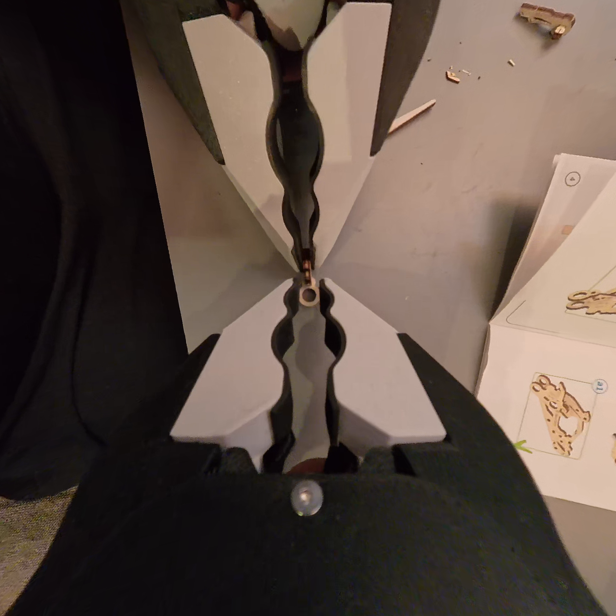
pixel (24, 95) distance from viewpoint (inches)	7
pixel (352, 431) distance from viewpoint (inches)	3
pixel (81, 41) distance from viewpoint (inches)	7
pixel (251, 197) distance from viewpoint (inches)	5
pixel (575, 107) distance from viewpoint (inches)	6
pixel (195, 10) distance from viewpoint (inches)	3
